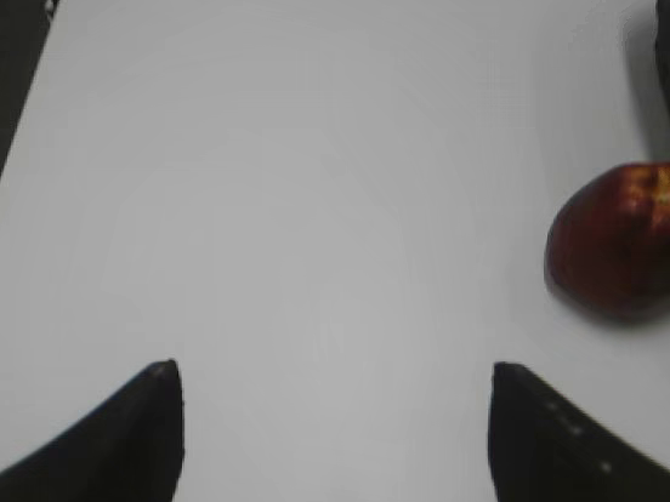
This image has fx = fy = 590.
Please report the distance between the lens and the red apple near [626, 233]. Tell me briefly. Answer: Roughly 29.0 centimetres.
what is distance between the red apple near [626, 233] and the spot at [27, 154]
Tell me briefly. Answer: My estimate is 40.9 centimetres.
How far into the scene is the spot at [617, 246], counting from the camera? Tell me briefly. Answer: I'd say 29.4 centimetres.
What is the depth value of the spot at [27, 154]? Tell me briefly. Answer: 44.8 centimetres, roughly.
If I'm looking through this camera, how far away is the spot at [401, 454]? Tell me briefly. Answer: The camera is 32.1 centimetres from the spot at [401, 454].
Quick sanity check: the spot at [32, 29] more than 100 centimetres out from the camera? Yes or no? Answer: yes
depth of the spot at [569, 283]
Tell me briefly. Answer: 32.6 centimetres.
